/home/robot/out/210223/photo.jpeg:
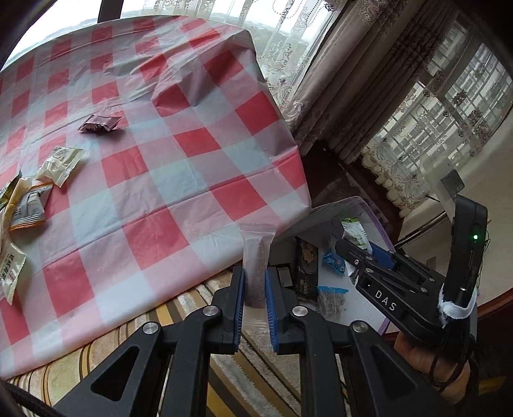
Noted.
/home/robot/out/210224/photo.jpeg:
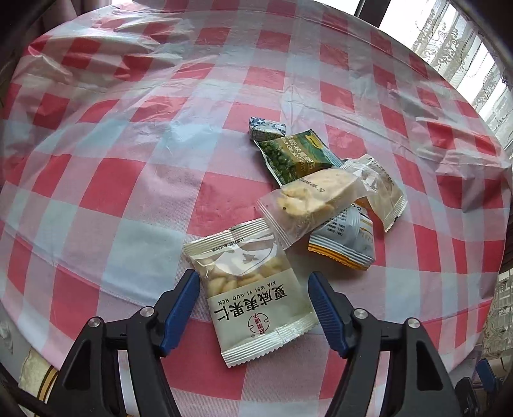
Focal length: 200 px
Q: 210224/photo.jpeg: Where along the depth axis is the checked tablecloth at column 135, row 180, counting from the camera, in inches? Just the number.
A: 5.7
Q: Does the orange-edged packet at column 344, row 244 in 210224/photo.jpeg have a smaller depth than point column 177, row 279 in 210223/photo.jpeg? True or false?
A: True
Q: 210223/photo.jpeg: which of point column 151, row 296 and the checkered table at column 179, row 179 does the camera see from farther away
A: checkered table at column 179, row 179
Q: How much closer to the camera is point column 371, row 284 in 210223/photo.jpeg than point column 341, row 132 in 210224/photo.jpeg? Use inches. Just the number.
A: 3.4
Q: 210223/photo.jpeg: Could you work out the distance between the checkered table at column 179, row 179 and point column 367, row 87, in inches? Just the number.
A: 61.4
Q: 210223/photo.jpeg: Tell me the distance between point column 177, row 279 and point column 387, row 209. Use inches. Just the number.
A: 76.5
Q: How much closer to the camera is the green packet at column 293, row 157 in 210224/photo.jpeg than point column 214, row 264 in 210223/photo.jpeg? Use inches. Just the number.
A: 1.3
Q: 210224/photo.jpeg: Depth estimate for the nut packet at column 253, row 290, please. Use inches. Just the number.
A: 4.4
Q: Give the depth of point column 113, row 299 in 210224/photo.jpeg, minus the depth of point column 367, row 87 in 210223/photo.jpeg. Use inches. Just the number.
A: -36.8
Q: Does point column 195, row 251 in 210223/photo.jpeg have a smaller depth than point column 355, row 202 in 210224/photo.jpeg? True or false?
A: False
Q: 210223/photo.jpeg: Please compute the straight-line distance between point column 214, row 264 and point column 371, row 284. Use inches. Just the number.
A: 5.5
